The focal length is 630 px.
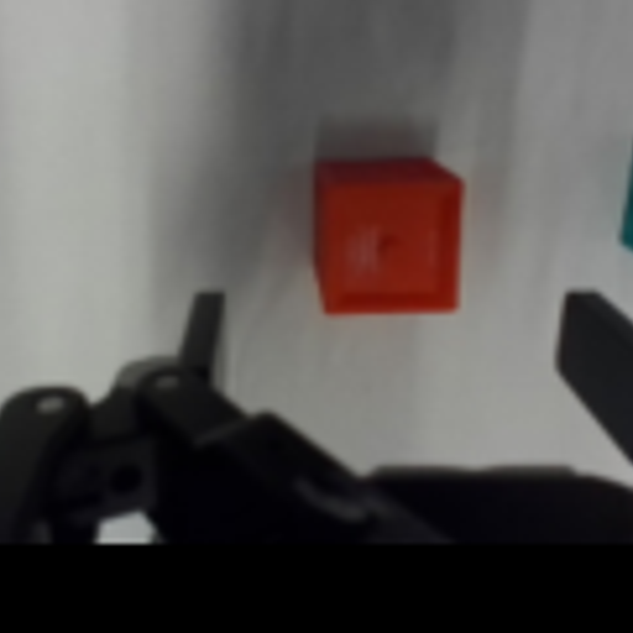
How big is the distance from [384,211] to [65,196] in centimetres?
15.2

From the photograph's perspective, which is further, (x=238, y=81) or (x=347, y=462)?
(x=347, y=462)

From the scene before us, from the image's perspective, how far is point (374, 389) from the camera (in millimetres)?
341

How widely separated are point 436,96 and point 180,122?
0.120 metres

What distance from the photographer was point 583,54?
11.11 inches

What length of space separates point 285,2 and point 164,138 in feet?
0.271

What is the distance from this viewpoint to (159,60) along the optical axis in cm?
26.9

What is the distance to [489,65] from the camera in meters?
0.281

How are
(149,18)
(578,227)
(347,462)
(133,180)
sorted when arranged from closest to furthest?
(149,18) < (133,180) < (578,227) < (347,462)

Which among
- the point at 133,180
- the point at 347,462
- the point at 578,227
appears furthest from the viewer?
the point at 347,462

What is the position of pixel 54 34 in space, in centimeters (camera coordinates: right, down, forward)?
(-11.6, -12.5, 26.1)

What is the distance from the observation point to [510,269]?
0.321 m

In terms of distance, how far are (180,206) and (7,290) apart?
0.096 m

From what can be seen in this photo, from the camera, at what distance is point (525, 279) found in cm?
32.3

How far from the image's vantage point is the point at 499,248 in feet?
1.036

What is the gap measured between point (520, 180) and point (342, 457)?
172mm

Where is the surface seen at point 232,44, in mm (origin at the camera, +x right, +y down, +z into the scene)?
(-37, -122, 269)

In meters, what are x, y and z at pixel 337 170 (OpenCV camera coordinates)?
(0.009, -0.066, 0.279)

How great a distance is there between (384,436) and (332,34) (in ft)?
0.685

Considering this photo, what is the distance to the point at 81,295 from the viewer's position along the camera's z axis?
0.310m

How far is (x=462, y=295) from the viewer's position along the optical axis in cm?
32.4

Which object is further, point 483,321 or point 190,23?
point 483,321

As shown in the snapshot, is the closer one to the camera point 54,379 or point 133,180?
point 133,180
